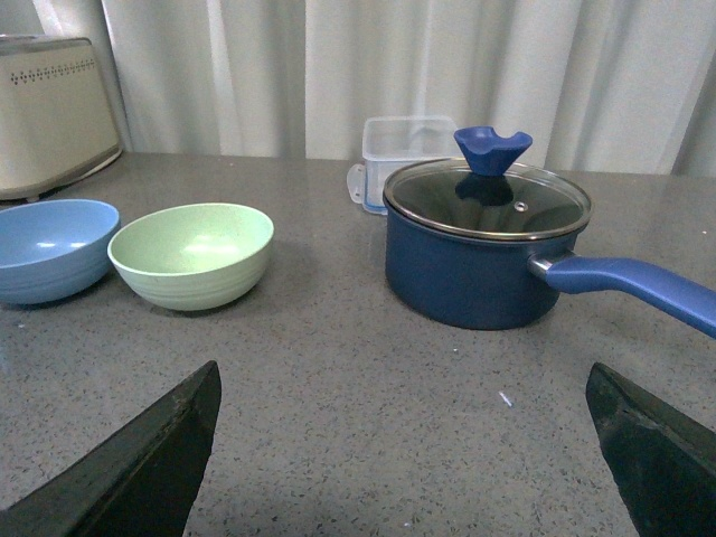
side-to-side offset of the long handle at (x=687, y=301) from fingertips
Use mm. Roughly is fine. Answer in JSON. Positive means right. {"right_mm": 163}
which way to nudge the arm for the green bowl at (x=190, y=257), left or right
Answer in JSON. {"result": "left"}
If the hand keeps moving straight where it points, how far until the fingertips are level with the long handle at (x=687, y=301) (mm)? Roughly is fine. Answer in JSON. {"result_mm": 117}
